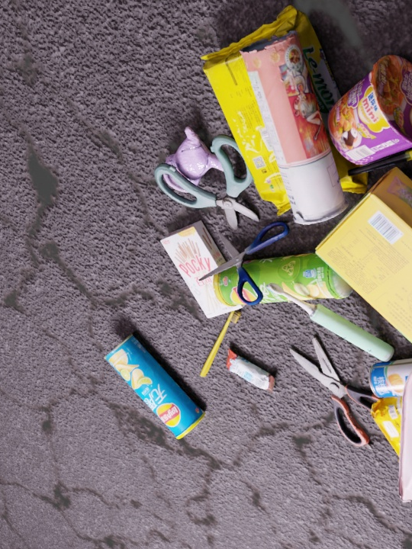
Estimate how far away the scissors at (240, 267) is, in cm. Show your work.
Edges: (201, 280), (277, 221)
Real size across the view ≈ 14.3 cm
Size in the image = √((277 - 201)² + (280 - 221)²) = 96 px
Focal length ≈ 700 px
Depth = focal length · real size / size in the image = 700 · 14.3 / 96 = 104.3 cm
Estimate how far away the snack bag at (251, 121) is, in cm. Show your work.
Edges: (281, 11), (361, 193)
Real size across the view ≈ 25.8 cm
Size in the image = √((361 - 281)² + (193 - 11)²) = 199 px
Depth = focal length · real size / size in the image = 700 · 25.8 / 199 = 90.8 cm
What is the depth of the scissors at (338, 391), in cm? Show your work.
Edges: (293, 346), (356, 446)
Real size across the view ≈ 19.2 cm
Size in the image = √((356 - 293)² + (446 - 346)²) = 118 px
Depth = focal length · real size / size in the image = 700 · 19.2 / 118 = 113.9 cm
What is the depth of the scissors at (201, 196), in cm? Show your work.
Edges: (216, 136), (258, 220)
Real size across the view ≈ 13.7 cm
Size in the image = √((258 - 216)² + (220 - 136)²) = 94 px
Depth = focal length · real size / size in the image = 700 · 13.7 / 94 = 102.0 cm
